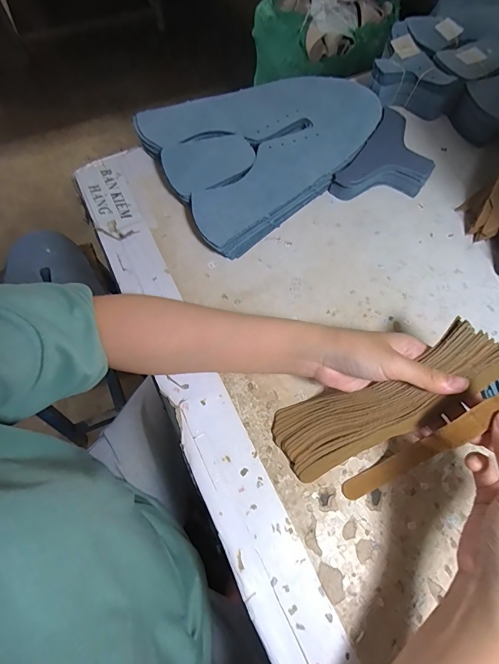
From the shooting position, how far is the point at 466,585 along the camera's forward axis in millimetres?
235

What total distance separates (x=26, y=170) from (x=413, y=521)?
1.814m

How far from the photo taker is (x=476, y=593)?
0.228 metres

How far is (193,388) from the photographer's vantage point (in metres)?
0.364

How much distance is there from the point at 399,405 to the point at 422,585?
15.3 cm

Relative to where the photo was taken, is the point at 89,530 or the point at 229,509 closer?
the point at 89,530

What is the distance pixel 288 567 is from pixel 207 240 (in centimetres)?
31.7

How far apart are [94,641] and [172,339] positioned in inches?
8.03

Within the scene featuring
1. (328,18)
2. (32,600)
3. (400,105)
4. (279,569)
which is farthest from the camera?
(328,18)

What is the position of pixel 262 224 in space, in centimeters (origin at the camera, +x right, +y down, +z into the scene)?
(1.5, -12.1, 42.1)

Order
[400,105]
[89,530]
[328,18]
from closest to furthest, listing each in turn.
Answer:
[89,530]
[400,105]
[328,18]

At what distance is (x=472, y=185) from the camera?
0.472m

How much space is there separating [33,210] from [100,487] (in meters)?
1.626

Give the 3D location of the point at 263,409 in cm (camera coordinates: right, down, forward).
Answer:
(1.4, 7.5, 36.1)

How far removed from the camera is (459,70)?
478 mm

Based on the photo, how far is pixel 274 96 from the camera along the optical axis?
0.480 meters

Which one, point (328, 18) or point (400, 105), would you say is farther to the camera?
point (328, 18)

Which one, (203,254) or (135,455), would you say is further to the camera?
(135,455)

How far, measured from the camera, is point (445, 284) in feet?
1.379

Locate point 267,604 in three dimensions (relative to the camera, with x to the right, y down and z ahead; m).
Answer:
(0.014, 0.219, 0.301)

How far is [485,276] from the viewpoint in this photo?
425mm

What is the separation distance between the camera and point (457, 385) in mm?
277

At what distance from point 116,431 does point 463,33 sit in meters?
0.723
